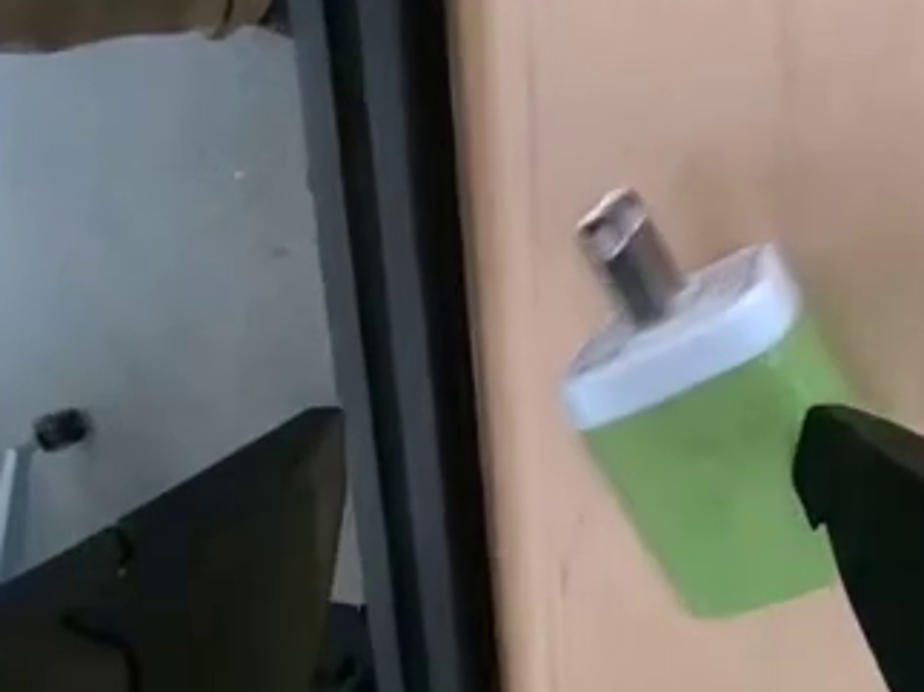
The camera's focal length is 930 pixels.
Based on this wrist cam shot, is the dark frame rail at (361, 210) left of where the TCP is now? Yep.
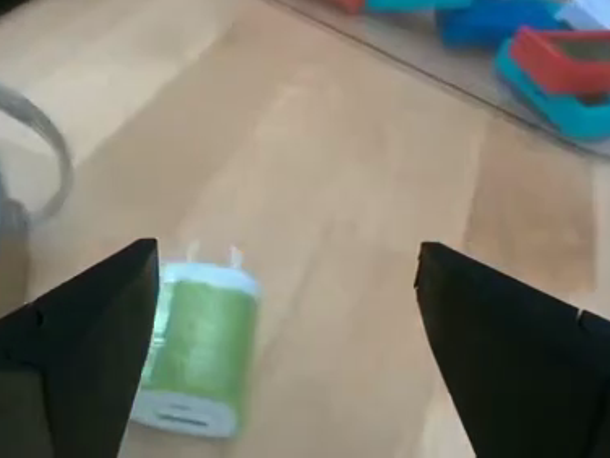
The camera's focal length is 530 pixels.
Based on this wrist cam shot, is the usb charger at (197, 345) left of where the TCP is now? Yep.
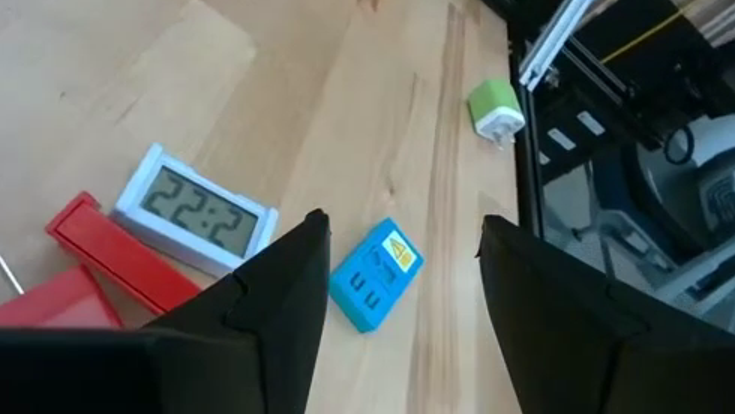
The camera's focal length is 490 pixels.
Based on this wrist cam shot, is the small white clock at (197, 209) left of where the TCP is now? Yep.
